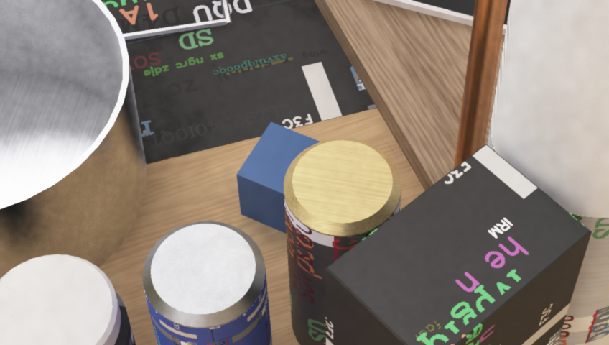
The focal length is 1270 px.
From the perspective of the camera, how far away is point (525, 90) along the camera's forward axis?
49.7 cm

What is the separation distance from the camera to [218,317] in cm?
53.3

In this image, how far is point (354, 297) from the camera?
0.493 meters

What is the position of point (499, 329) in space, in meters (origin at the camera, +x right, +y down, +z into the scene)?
(0.077, 0.062, 0.505)

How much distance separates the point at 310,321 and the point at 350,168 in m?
0.098

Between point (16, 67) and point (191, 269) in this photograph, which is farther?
point (16, 67)

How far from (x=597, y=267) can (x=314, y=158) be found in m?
0.135

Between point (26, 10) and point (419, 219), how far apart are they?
0.321 meters

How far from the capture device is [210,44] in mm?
793

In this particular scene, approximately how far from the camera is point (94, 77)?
75.3 centimetres

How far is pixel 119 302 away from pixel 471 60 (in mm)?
196

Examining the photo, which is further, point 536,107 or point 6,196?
point 6,196

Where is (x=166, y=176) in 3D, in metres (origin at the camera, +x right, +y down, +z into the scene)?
(-0.080, 0.002, 0.737)

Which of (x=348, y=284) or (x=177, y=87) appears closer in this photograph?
(x=348, y=284)

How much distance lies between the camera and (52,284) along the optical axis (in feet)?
1.892

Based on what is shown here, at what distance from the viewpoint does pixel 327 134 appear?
752 mm

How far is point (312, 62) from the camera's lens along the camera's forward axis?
783mm
